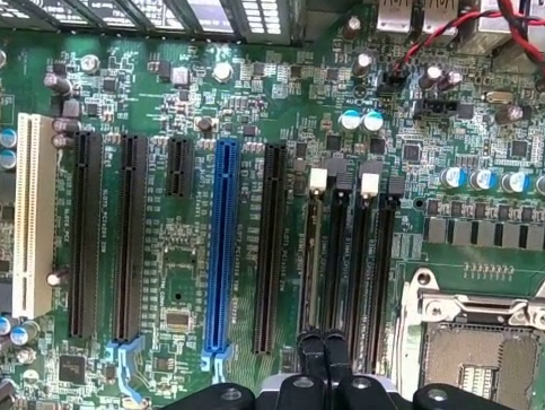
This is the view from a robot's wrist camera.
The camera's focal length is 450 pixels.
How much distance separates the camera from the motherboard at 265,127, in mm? 194 millimetres
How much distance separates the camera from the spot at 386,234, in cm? 18.8 centimetres
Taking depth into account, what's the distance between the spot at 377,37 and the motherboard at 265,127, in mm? 59 millimetres
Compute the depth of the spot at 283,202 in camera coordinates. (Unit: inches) 7.5 inches
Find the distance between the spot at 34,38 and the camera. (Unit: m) 0.198 metres
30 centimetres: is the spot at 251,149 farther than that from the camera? nope
